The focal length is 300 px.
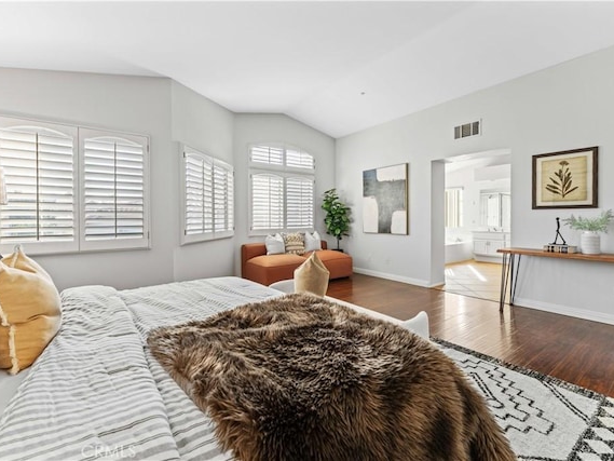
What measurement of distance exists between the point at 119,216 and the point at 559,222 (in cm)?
514

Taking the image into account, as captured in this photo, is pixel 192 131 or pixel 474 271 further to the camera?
pixel 474 271

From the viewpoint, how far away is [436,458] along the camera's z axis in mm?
844

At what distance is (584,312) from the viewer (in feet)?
11.5

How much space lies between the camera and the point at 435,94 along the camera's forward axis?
4.59 meters

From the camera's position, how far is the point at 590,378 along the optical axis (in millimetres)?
2173

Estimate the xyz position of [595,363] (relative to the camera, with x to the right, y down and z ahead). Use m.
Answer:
(2.22, 1.03, 2.42)

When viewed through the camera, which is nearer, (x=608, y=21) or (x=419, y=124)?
(x=608, y=21)

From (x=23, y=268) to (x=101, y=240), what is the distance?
2239 millimetres

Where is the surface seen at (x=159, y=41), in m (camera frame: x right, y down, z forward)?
(-1.45, -1.85, 2.90)

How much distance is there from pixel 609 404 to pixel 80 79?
5129 millimetres

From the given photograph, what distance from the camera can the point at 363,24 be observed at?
3150mm

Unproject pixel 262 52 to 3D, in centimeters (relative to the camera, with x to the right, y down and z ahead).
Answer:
(-50, -200, 338)

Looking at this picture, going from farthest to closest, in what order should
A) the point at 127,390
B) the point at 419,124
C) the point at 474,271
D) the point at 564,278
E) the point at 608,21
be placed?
the point at 474,271 > the point at 419,124 > the point at 564,278 > the point at 608,21 > the point at 127,390

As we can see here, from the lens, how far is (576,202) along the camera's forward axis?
3.57 meters

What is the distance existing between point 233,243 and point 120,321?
3.95 m

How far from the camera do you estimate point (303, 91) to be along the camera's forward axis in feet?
15.5

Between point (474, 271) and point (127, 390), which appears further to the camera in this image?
point (474, 271)

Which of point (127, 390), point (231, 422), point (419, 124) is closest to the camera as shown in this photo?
point (231, 422)

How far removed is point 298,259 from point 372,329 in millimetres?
3827

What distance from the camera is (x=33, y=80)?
9.62 feet

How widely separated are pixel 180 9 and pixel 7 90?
194 centimetres

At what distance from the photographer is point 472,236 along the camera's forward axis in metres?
8.26
